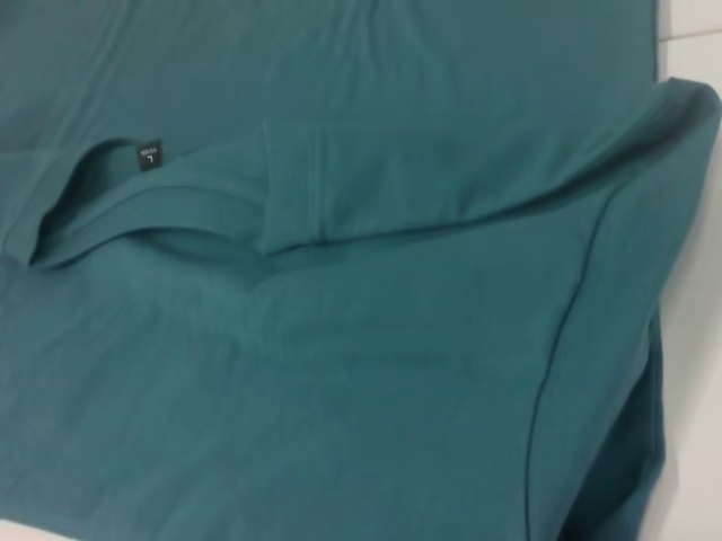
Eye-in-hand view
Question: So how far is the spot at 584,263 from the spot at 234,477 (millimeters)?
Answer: 155 mm

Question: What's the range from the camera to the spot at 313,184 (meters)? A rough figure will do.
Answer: 0.34 m

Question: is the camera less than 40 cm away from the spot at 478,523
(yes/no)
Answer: yes

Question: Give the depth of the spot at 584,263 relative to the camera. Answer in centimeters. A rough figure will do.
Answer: 25 cm

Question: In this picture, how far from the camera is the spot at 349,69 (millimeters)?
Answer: 383 mm

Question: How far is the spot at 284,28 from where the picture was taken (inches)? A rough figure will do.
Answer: 17 in

